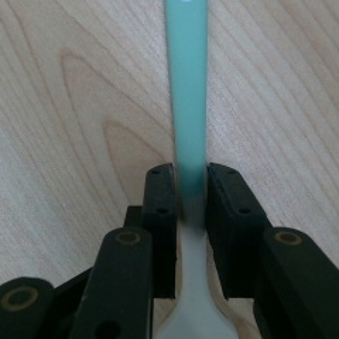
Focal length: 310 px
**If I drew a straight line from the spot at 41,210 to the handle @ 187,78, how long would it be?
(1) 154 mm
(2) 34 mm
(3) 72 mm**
3

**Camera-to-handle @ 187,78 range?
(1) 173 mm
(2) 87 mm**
2

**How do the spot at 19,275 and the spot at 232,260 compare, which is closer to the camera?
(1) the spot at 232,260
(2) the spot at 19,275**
1

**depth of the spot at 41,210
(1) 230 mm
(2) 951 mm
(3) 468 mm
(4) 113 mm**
4

